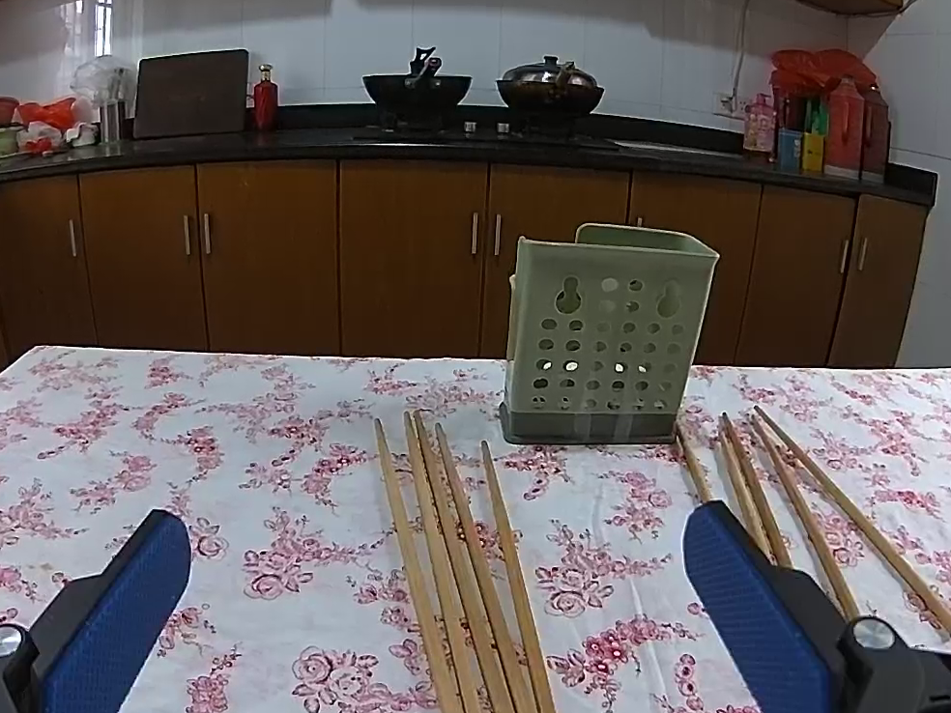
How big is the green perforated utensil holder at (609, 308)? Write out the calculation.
Real size ≈ 15.4 cm
Edge pixels: (599, 442), (619, 225)
Apparent size = √((619 - 599)² + (442 - 225)²) = 218 px
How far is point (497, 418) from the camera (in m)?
0.438
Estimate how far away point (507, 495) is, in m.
0.349
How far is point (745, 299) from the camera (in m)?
1.581
